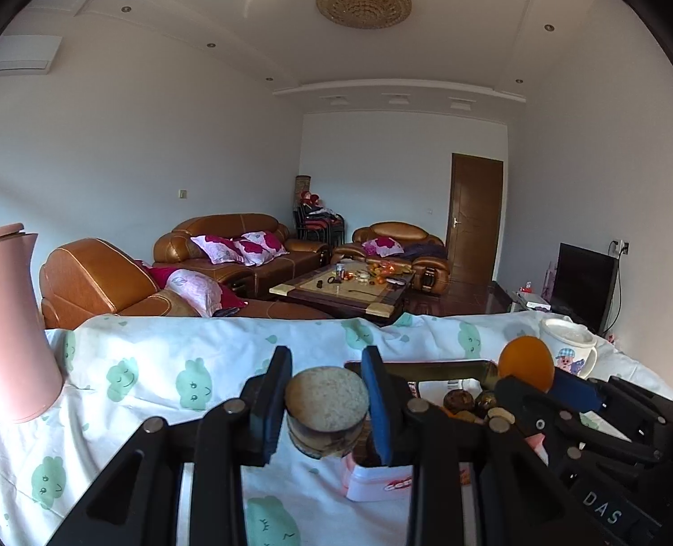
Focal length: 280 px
Q: how far between point (492, 334) and point (557, 297)
I need it in cm. A rough figure will do.
A: ~196 cm
Q: How far away from the viewer does point (312, 408) sit? I need it in cm. A rough figure will do.
A: ~9 cm
Q: For this photo, is point (557, 297) or the orange near (525, 368) closer to the camera?
A: the orange near (525, 368)
Q: Give an estimate of the distance between point (338, 193) and the orange near (525, 368). I need it in cm. A rough figure will do.
A: ~464 cm
Q: Which one is farther, camera-wise: point (408, 264) or the open tin near (441, 368)?
A: point (408, 264)
Q: depth from camera for point (492, 334)
I need it in cm. A rough figure will do.
A: ~37 cm
